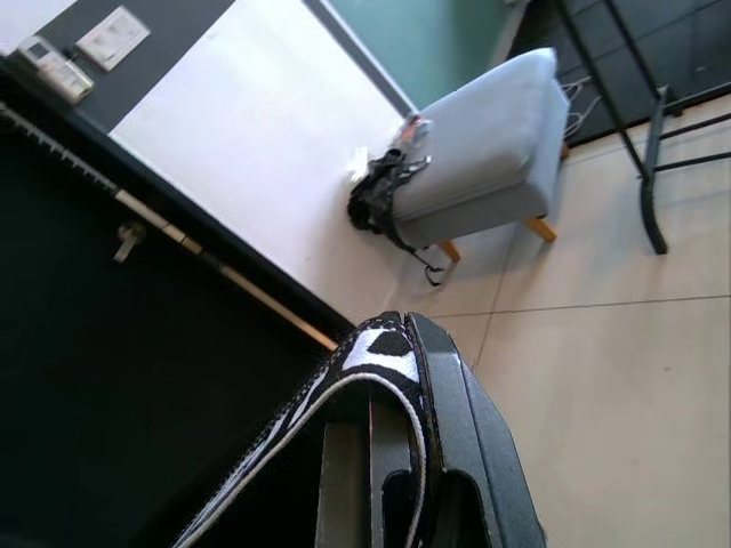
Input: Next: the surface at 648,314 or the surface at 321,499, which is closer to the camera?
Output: the surface at 321,499
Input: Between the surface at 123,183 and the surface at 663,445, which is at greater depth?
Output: the surface at 123,183
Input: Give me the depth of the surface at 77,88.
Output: approximately 41.2 inches
